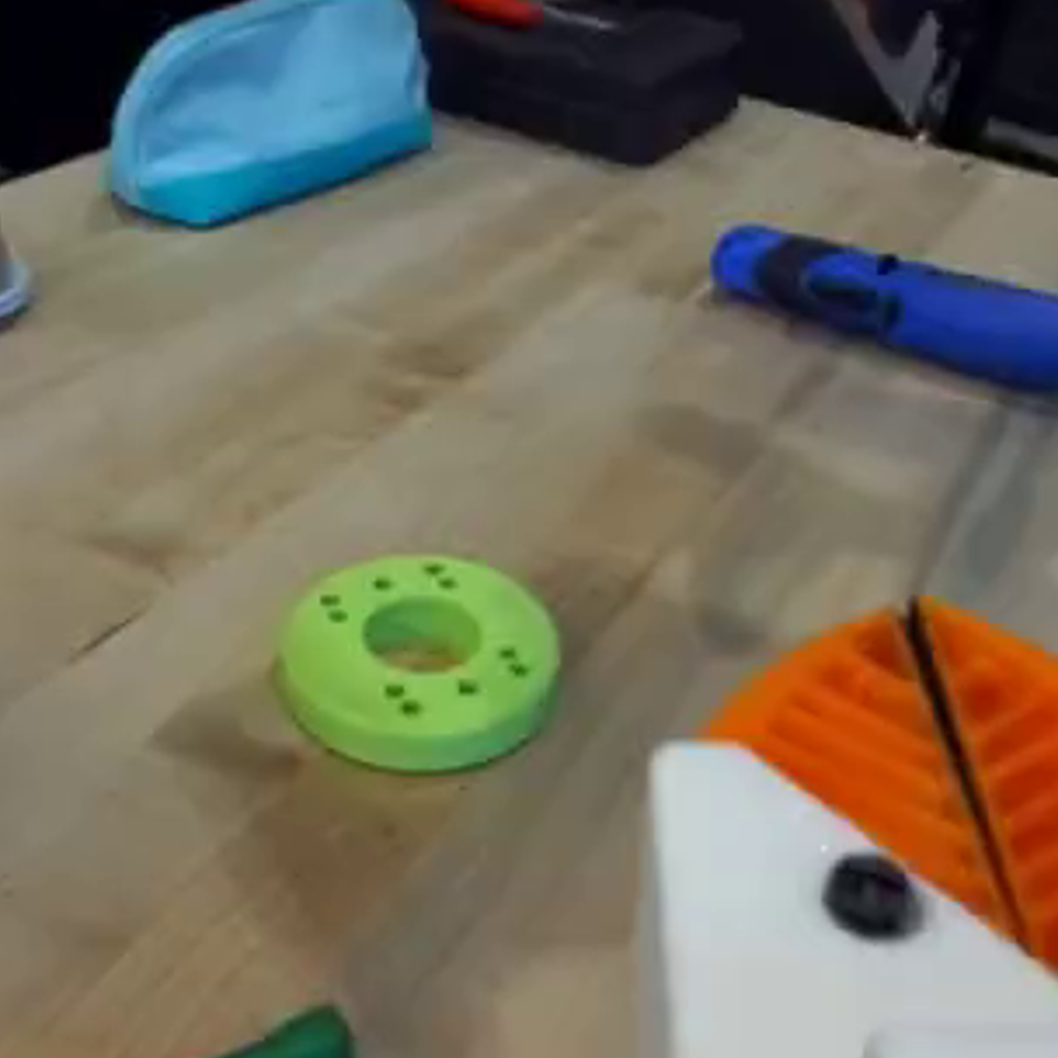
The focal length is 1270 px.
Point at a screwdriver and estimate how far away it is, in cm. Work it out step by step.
Location: (913, 304)
Edges: (904, 357), (927, 262)
Apparent span = √((927 - 904)² + (357 - 262)²) = 98 px
True span ≈ 4.7 cm
Distance from the camera = focal length · true span / apparent span = 1270 · 4.7 / 98 = 60.9 cm
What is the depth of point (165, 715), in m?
0.39
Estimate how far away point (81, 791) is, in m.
0.36
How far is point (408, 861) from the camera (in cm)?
35.6
